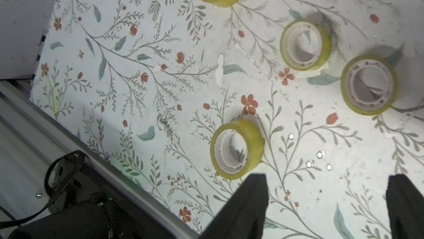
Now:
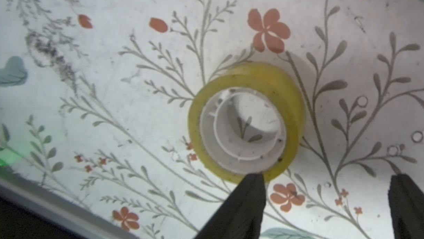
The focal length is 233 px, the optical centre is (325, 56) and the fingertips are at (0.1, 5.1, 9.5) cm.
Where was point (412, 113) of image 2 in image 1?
[315, 141]
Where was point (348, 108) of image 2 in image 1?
[285, 140]
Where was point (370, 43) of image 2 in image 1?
[291, 106]
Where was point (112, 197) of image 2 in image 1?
[180, 200]
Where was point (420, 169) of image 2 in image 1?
[324, 174]
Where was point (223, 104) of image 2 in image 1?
[224, 140]
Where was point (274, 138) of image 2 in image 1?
[245, 157]
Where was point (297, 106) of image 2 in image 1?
[256, 140]
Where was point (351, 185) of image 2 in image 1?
[291, 187]
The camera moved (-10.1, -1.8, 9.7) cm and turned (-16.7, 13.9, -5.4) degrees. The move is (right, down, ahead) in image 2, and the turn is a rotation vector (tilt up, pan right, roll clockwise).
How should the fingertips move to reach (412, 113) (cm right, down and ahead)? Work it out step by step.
Same point in image 1: (315, 141)
Lens distortion: small
Without the rotation = (315, 141) rotated by (16.7, -13.9, 5.4) degrees = (254, 67)
Shift in x = 254 − 412 = -158 px
Pixels from centre = 254 − 325 = -71 px
Depth = (focal length × move right − pixels from centre × move ahead) / shift = (233 × (-10.1) − (-71) × 9.7) / (-158) = (-2353.3 − (-688.7)) / (-158) = -1664.6 / (-158) = 10.5 cm
Right of the camera ≈ 3.9 cm
Down from the camera ≈ 2.4 cm
Offset = (right, down, depth) − fingertips = (3.9, 2.4, 10.5) − (0.1, 5.1, 9.5) = (3.8, -2.7, 1.0) cm
Between the fingers? no
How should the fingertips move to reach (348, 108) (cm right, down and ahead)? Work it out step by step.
Same point in image 1: (285, 140)
Lens distortion: small
Without the rotation = (285, 140) rotated by (16.7, -13.9, 5.4) degrees = (222, 65)
Shift in x = 222 − 348 = -126 px
Pixels from centre = 222 − 325 = -103 px
Depth = (focal length × move right − pixels from centre × move ahead) / shift = (233 × (-10.1) − (-103) × 9.7) / (-126) = (-2353.3 − (-999.1)) / (-126) = -1354.2 / (-126) = 10.7 cm
Right of the camera ≈ 1.0 cm
Down from the camera ≈ 2.2 cm
Offset = (right, down, depth) − fingertips = (1.0, 2.2, 10.7) − (0.1, 5.1, 9.5) = (0.9, -2.9, 1.2) cm
Between the fingers? no
